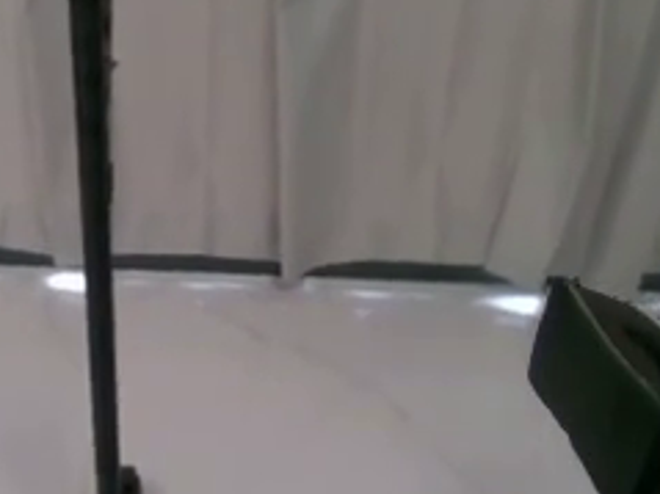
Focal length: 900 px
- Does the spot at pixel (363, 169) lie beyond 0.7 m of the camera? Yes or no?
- Yes
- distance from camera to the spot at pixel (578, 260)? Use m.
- Approximately 1.69 m.
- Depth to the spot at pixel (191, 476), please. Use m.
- Somewhere near 1.15 m.
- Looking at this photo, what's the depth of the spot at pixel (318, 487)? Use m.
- It's roughly 1.17 m from the lens.
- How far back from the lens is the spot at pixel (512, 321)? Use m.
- Roughly 1.63 m from the viewpoint.
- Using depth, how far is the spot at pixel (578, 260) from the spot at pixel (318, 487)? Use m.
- About 0.73 m apart.
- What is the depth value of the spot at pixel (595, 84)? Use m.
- The spot at pixel (595, 84) sits about 1.58 m away.
